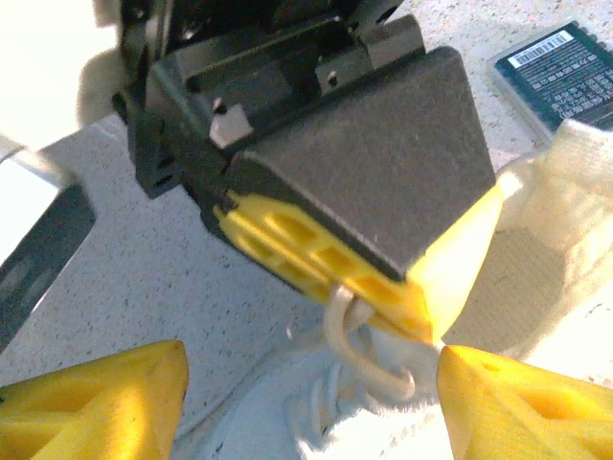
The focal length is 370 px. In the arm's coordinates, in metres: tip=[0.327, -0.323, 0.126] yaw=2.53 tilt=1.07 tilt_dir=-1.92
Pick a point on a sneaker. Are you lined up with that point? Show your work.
Sneaker: at (358, 397)
Where the gripper would land, going straight down: (371, 390)
Error right in the image ≈ -0.007 m
Error up in the image ≈ -0.002 m
Image right, in the arm's axes = (cos(yaw), sin(yaw)) = (cos(2.53), sin(2.53)) = (-0.819, 0.574)
Image up, in the arm's axes = (-sin(yaw), cos(yaw)) = (-0.574, -0.819)
Move = error right * image right + error up * image up = -0.007 * (-0.819, 0.574) + (-0.002) * (-0.574, -0.819) = (0.007, -0.002) m
New position = tip + move = (0.327, -0.323) + (0.007, -0.002) = (0.334, -0.325) m
Length of the move = sqrt(0.007^2 + (-0.002)^2) = 0.007 m
Lined up (within 0.02 m)? 0.007 < 0.02, so yes
